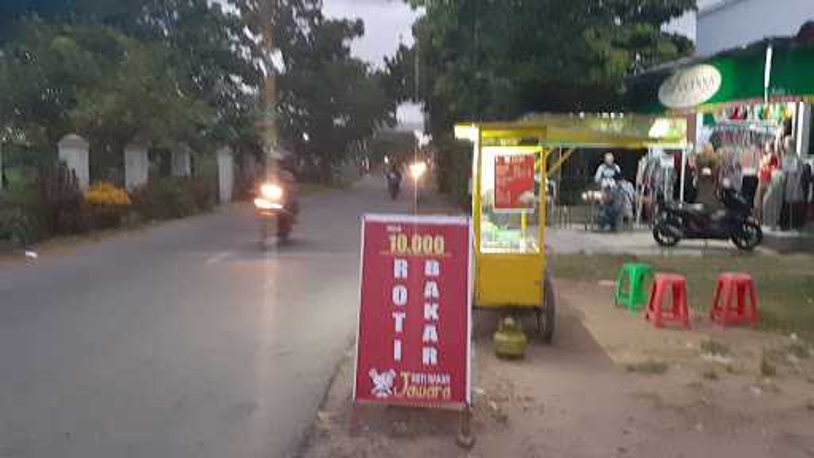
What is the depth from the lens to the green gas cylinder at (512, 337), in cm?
726.2
